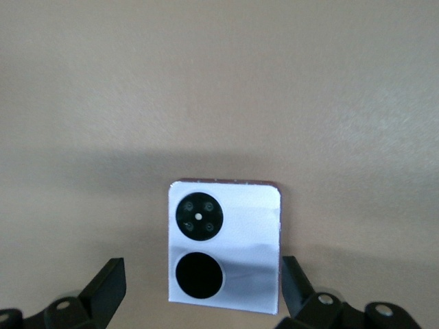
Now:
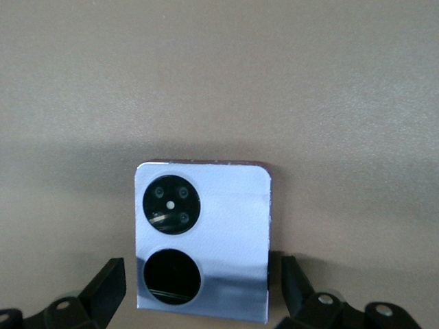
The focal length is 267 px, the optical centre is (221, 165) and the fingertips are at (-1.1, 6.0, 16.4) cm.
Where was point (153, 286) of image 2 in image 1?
[183, 283]
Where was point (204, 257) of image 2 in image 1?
[225, 259]
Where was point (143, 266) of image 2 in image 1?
[175, 267]
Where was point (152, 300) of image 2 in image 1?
[182, 295]
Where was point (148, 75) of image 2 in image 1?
[178, 107]
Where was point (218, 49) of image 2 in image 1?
[237, 88]
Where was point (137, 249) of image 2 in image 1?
[170, 252]
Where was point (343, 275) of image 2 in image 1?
[347, 264]
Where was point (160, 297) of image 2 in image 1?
[189, 292]
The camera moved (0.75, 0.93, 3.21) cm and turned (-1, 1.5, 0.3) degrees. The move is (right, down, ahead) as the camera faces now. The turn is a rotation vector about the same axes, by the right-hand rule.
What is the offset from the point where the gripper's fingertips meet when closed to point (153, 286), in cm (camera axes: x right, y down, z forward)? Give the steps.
Same point in image 1: (183, 283)
Lens distortion: small
With the camera's turn undone = (183, 283) rotated by (1, -1.5, -0.3) degrees = (177, 278)
Disparity in x = 177 − 153 = 24 px
Pixels from centre = 177 − 221 = -44 px
Depth = (focal length × move right − pixels from centre × move ahead) / disparity = (267 × 0.75 − (-44) × 3.21) / 24 = (200.25 − (-141.24)) / 24 = 341.49 / 24 = 14.2 cm
Right of the camera = (x − centre x) × depth / focal length = (153 − 221) × 14.2 / 267 = -3.6 cm
Down from the camera = (y − centre y) × depth / focal length = (286 − 165) × 14.2 / 267 = 6.4 cm
From the fingertips = (right, down, depth) − fingertips = (-3.6, 6.4, 14.2) − (-1.1, 6.0, 16.4) = (-2.5, 0.4, -2.2) cm
Would the fingertips close on that exact spot? maybe
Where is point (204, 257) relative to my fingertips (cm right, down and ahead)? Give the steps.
Same point in image 1: (225, 259)
Lens distortion: small, but the point shifts too little to triangulate reliably
Depth ≈ 13.8 cm
Right of the camera = (x − centre x) × depth / focal length = (204 − 221) × 13.8 / 267 = -0.9 cm
Down from the camera = (y − centre y) × depth / focal length = (257 − 165) × 13.8 / 267 = 4.8 cm
From the fingertips = (right, down, depth) − fingertips = (-0.9, 4.8, 13.8) − (-1.1, 6.0, 16.4) = (0.2, -1.2, -2.6) cm
Would the fingertips close on that exact spot? maybe
